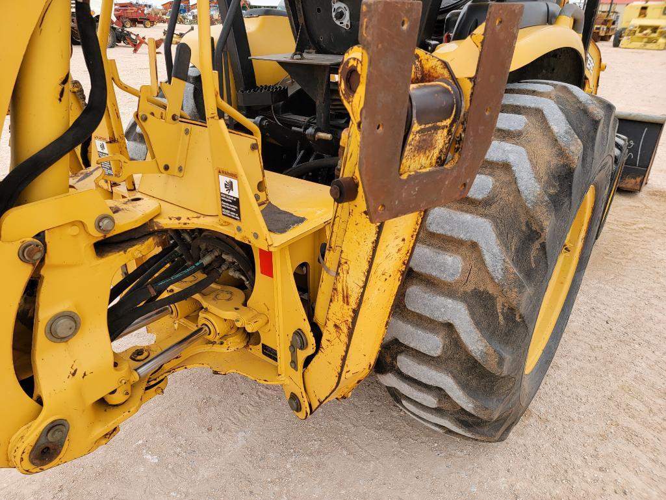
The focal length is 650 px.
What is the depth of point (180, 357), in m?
1.879
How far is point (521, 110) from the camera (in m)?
1.671
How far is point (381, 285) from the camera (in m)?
1.512
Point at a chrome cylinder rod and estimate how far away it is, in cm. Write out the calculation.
Position in the image: (170, 352)
Endpoints: (136, 374), (208, 327)
Size in pixels = √((208 − 136)² + (374 − 327)²) = 86 px
Actual size ≈ 23.9 cm
Distance from the camera = focal length × actual size / size in pixels = 650 × 23.9 / 86 = 180.6 cm
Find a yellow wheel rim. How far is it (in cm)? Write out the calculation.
Position in the image: (561, 281)
Endpoints: (527, 372), (592, 186)
Size in pixels = √((592 − 527)² + (372 − 186)²) = 197 px
Actual size ≈ 70.4 cm
Distance from the camera = focal length × actual size / size in pixels = 650 × 70.4 / 197 = 232.3 cm
